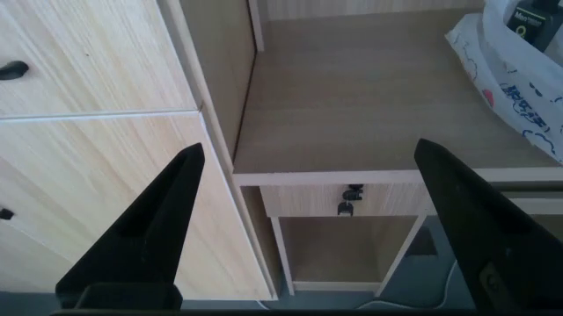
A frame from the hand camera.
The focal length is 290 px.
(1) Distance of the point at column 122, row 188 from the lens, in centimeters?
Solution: I'd estimate 42.3 cm.
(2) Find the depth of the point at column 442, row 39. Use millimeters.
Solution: The point at column 442, row 39 sits about 548 mm away.
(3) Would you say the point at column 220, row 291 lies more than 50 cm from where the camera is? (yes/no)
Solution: yes
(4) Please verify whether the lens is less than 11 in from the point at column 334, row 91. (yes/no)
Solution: no
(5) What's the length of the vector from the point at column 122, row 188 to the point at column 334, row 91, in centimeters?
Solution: It comes to 36.3 cm.
